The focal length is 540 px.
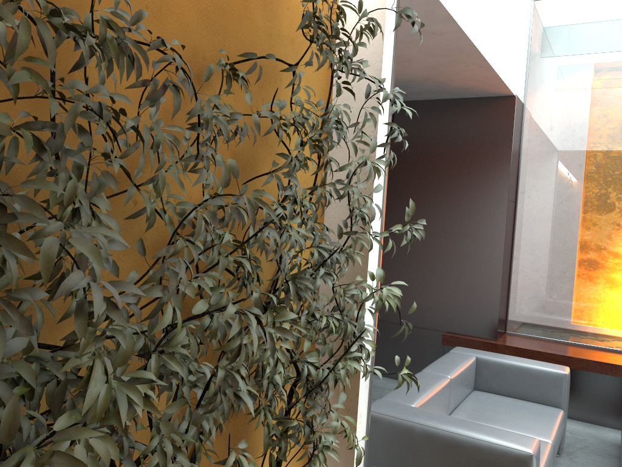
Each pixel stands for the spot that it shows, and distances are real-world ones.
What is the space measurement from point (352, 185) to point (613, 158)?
4.20 m

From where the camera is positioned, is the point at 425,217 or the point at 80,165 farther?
the point at 425,217

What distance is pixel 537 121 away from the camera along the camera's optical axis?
219 inches

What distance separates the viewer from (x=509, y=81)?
4.93 metres

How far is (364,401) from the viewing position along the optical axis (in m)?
2.60

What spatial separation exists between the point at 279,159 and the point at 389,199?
3.74 metres

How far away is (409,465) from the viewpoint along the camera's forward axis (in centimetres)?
287

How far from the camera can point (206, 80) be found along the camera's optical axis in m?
1.37

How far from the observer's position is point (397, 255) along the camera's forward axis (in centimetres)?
581

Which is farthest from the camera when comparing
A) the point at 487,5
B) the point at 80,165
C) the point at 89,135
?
the point at 487,5

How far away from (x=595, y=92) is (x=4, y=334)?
571 centimetres

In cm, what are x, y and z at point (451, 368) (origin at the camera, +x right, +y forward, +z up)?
(103, 395, -99)

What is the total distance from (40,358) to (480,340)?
15.7ft

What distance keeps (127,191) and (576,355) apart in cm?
473

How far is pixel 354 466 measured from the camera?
8.36 ft

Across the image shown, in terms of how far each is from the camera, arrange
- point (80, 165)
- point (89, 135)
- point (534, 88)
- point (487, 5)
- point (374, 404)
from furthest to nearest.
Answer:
point (534, 88)
point (487, 5)
point (374, 404)
point (80, 165)
point (89, 135)

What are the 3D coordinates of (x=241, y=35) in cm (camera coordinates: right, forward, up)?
(-26, 198, 73)

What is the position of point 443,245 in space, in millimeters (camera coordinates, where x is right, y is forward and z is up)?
(1364, 5561, -122)

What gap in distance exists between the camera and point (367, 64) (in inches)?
90.2

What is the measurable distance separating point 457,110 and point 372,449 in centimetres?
369

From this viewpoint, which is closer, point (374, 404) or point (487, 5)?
point (374, 404)

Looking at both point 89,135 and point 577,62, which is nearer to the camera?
point 89,135

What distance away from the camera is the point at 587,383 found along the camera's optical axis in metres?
4.90
